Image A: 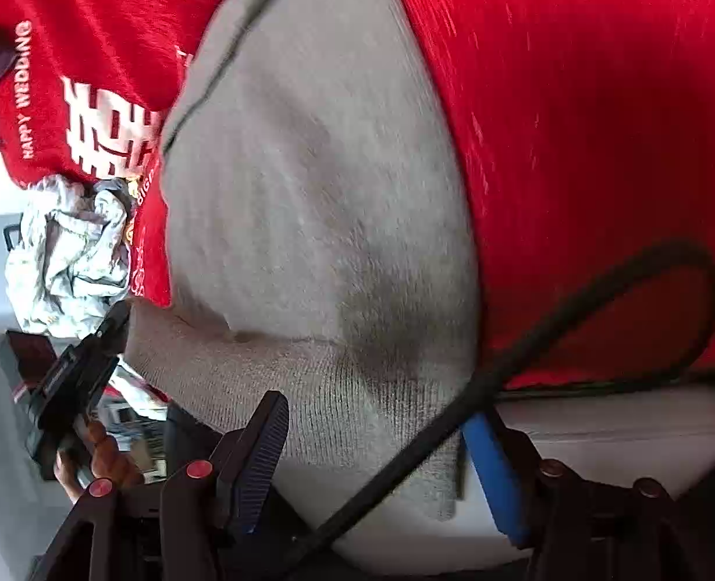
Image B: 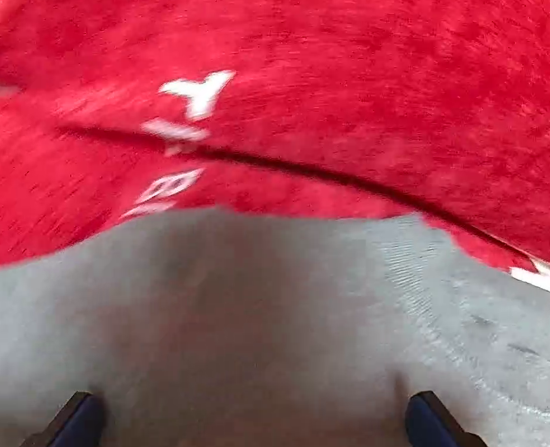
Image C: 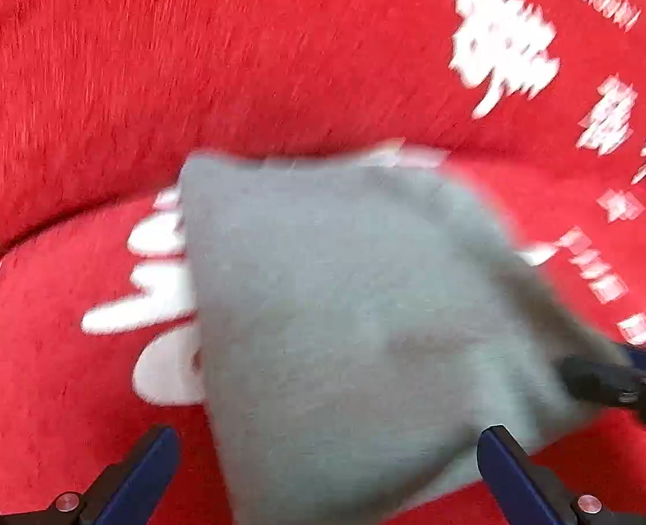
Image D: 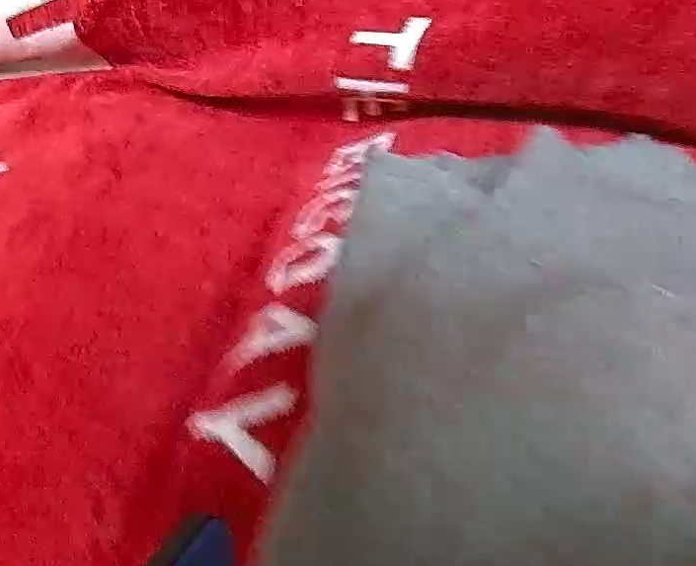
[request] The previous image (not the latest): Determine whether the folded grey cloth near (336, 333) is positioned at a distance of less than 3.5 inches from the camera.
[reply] no
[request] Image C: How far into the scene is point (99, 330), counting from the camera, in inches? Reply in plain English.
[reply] The distance between the lens and point (99, 330) is 8.0 inches.
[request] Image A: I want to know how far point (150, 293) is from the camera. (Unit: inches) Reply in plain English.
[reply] In camera coordinates, point (150, 293) has a depth of 25.0 inches.
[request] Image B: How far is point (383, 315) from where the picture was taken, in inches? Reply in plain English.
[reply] Measured from the camera, point (383, 315) is 5.3 inches away.
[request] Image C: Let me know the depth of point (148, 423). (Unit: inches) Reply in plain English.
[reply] The photo places point (148, 423) at a depth of 6.3 inches.
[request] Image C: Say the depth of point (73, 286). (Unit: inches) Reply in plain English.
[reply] Measured from the camera, point (73, 286) is 9.1 inches away.
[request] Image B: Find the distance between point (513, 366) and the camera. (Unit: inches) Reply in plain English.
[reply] Looking through the camera, point (513, 366) is about 4.8 inches away.
